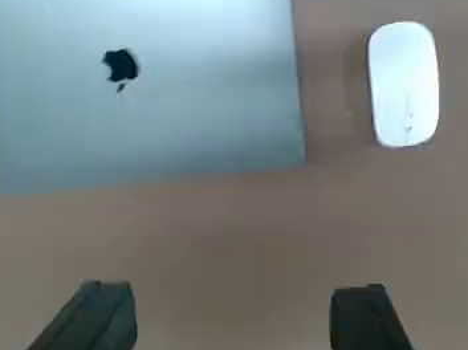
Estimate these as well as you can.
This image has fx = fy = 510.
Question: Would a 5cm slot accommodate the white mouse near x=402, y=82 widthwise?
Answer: nope

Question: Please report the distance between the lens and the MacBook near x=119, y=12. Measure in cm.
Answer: 43.7

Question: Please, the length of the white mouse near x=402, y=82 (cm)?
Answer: 11.2

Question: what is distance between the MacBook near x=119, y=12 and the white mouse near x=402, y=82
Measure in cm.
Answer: 25.2

